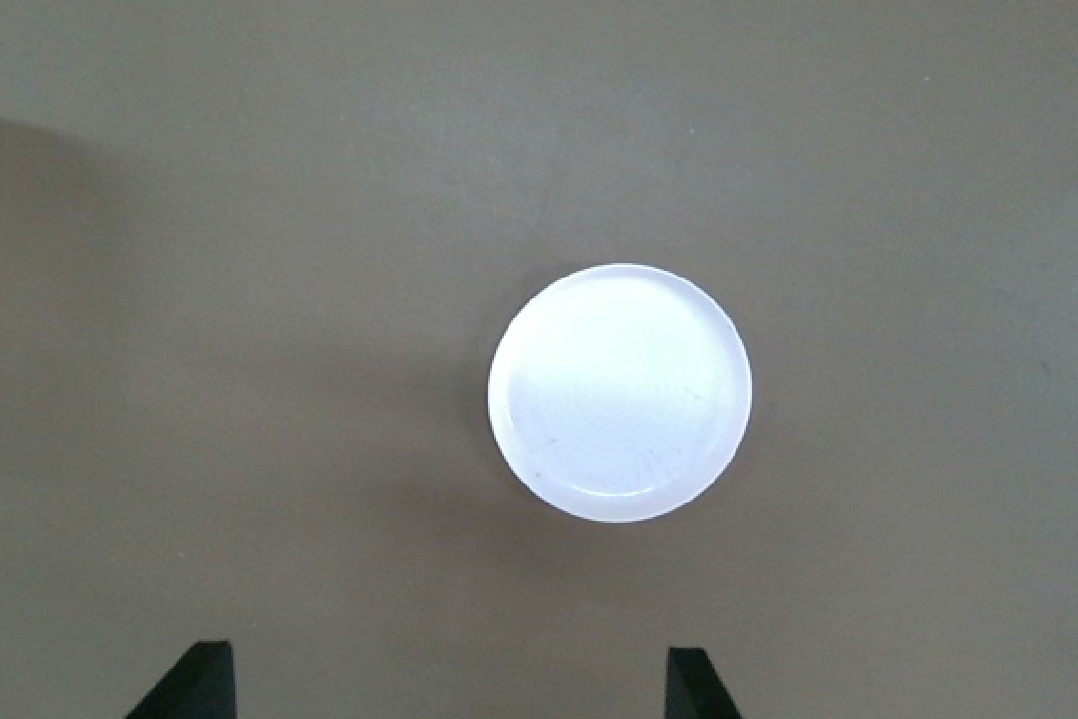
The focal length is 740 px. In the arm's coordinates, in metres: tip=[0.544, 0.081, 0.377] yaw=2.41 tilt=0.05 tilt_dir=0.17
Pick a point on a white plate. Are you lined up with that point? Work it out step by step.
White plate: pixel (617, 393)
Spot straight below the gripper: (503, 399)
Error right in the image ≈ 0.082 m
Error up in the image ≈ 0.002 m
Image right, in the arm's axes = (cos(yaw), sin(yaw)) = (cos(2.41), sin(2.41)) = (-0.744, 0.668)
Image up, in the arm's axes = (-sin(yaw), cos(yaw)) = (-0.668, -0.744)
Move = error right × image right + error up × image up = 0.082 × (-0.744, 0.668) + 0.002 × (-0.668, -0.744) = (-0.062, 0.053) m
Target = tip + move = (0.544, 0.081) + (-0.062, 0.053) = (0.482, 0.134) m
Length of the move = √((-0.062)² + 0.053²) = 0.082 m
Lined up (within 0.02 m)? 0.082 ≥ 0.02, so no
